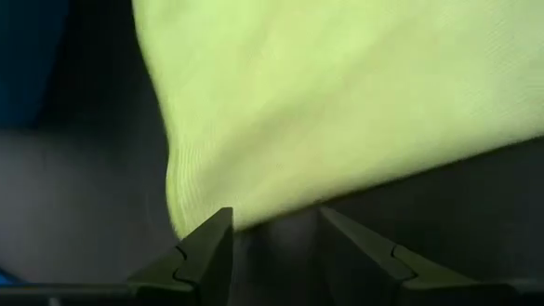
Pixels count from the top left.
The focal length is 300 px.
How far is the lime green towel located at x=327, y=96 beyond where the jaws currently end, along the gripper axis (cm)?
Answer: 3.3 centimetres
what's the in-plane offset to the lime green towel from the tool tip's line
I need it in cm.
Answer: Right 2.3 centimetres and up 4.2 centimetres
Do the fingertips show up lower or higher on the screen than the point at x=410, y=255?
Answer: Higher
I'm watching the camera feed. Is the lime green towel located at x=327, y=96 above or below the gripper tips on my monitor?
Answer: Above
